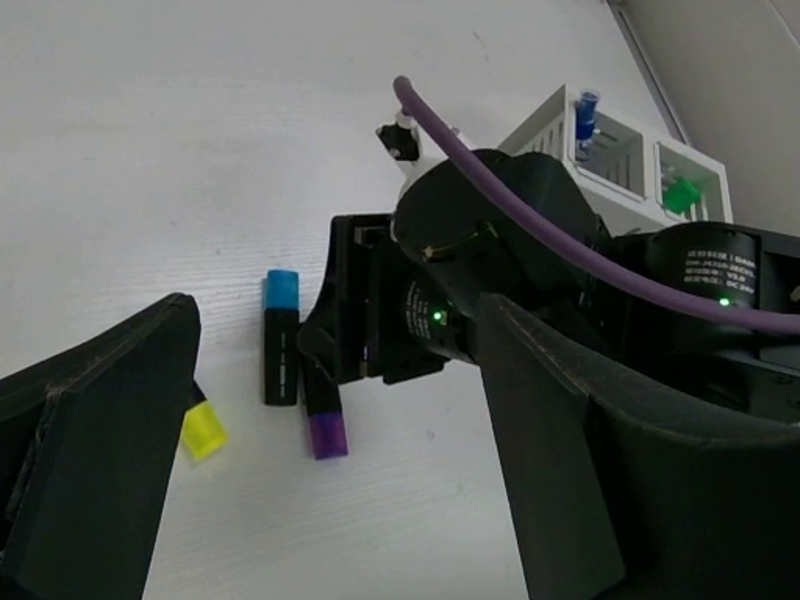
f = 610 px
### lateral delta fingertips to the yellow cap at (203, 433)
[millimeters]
left by 99 mm

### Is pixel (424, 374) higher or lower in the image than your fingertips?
lower

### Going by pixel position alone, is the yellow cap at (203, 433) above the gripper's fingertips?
no

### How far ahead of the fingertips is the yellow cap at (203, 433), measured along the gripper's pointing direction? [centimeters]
7.6 cm

